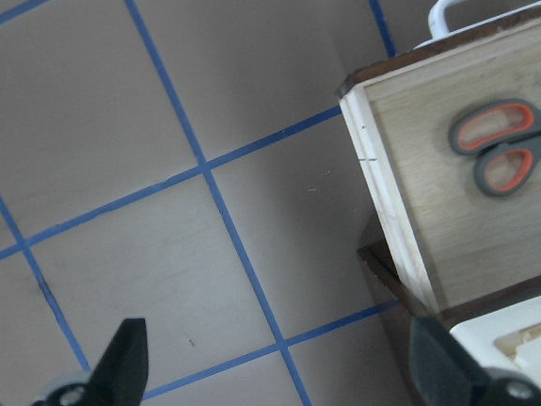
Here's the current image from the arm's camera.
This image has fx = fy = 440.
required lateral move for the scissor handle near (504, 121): right
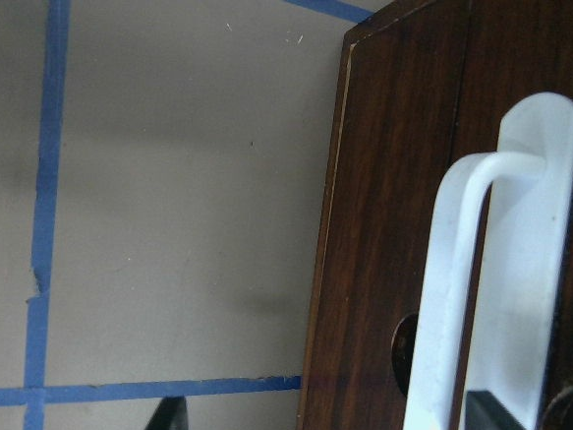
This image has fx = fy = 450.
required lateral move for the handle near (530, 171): right
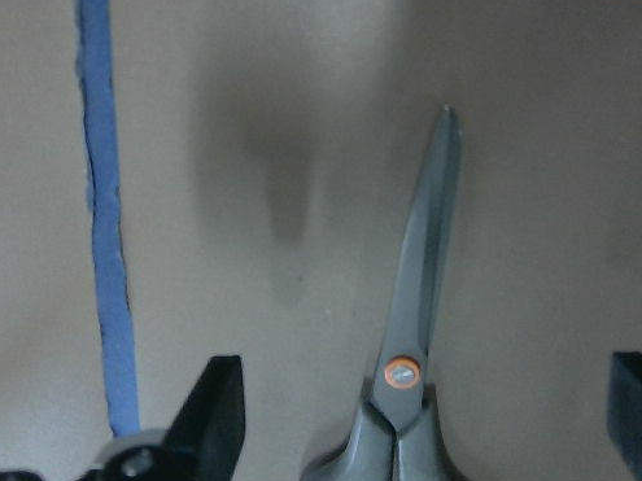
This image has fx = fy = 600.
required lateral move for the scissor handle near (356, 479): left
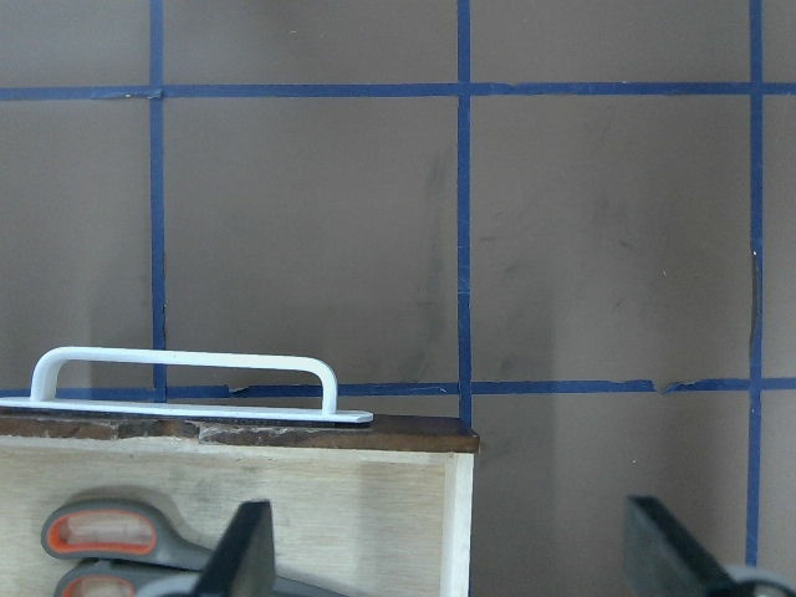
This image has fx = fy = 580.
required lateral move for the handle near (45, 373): left
